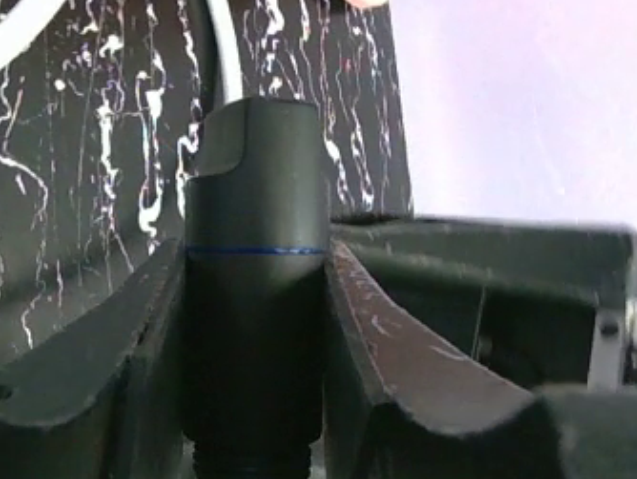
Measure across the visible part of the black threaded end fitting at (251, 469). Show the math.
Physical size ~ 1.8 cm
Edges: (195, 469), (309, 471)
Size in pixels = sqrt((309 - 195)**2 + (471 - 469)**2) = 114 px
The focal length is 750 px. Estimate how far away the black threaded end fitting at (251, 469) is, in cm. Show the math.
Distance = focal length * physical size / size in pixels = 750 * 1.8 / 114 = 11.8 cm
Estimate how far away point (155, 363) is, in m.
0.088
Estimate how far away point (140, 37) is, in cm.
48.5
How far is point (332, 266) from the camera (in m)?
0.127
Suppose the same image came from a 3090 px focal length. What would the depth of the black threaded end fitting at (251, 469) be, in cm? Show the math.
Distance = focal length * physical size / size in pixels = 3090 * 1.8 / 114 = 48.8 cm
